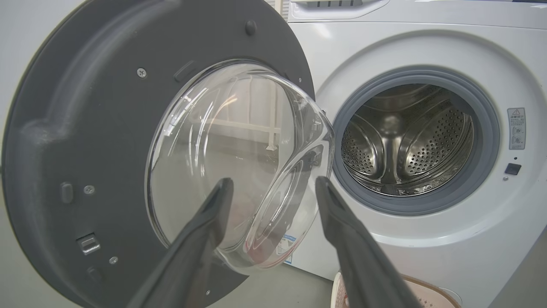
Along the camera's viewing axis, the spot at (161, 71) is 15.4cm out.
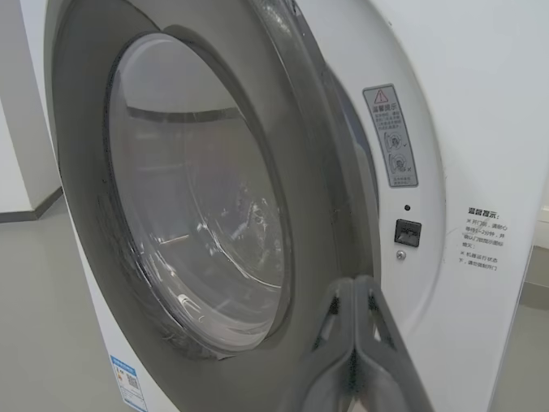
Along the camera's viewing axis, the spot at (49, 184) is 196.1cm out.
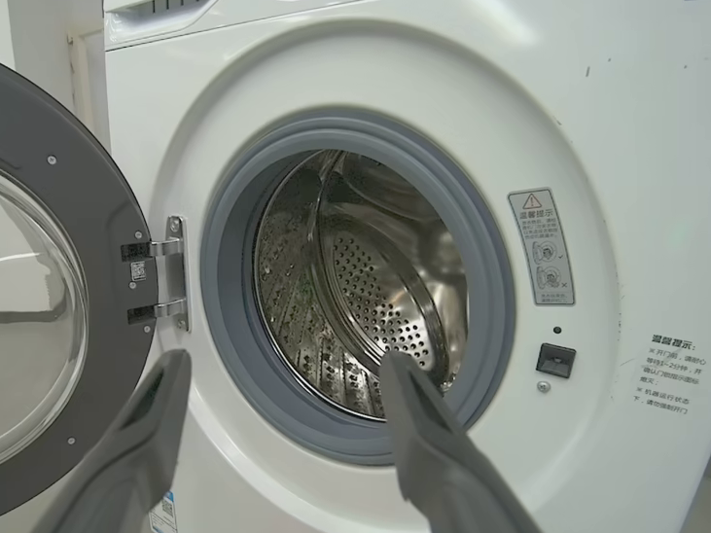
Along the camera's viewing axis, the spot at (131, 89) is 52.1cm out.
